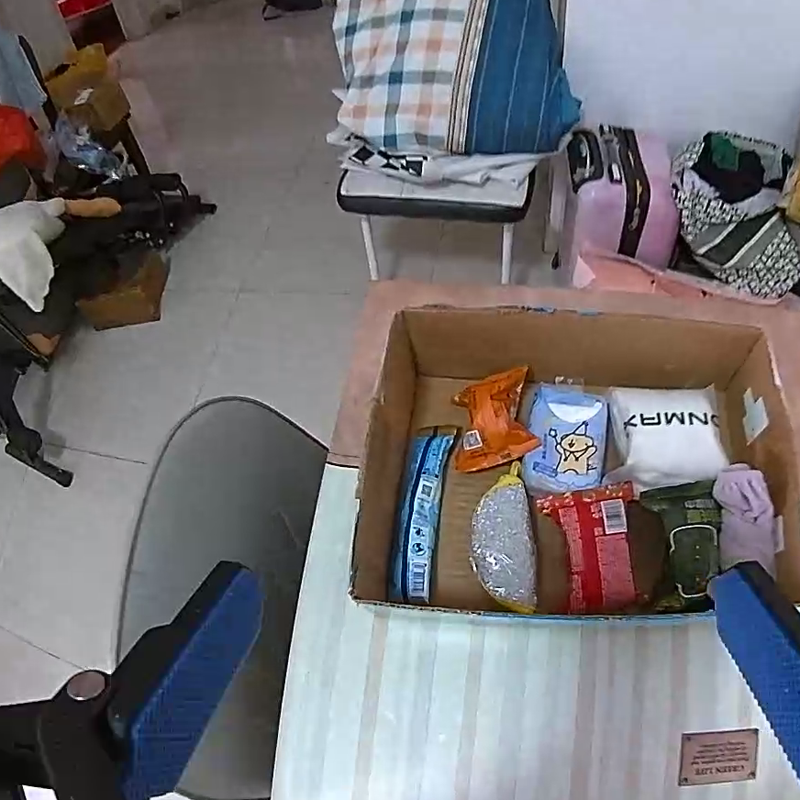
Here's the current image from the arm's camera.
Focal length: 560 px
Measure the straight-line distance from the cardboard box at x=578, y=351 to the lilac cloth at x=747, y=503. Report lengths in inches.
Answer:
About 8.1 inches
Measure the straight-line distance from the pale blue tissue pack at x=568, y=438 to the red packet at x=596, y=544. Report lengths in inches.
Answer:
About 4.1 inches
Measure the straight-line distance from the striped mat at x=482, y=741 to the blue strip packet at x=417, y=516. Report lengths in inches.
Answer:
About 7.9 inches
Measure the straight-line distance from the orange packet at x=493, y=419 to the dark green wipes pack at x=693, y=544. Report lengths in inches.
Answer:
About 7.8 inches
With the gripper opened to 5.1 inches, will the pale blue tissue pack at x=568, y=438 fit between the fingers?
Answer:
Yes
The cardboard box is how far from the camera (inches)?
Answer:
About 20.2 inches
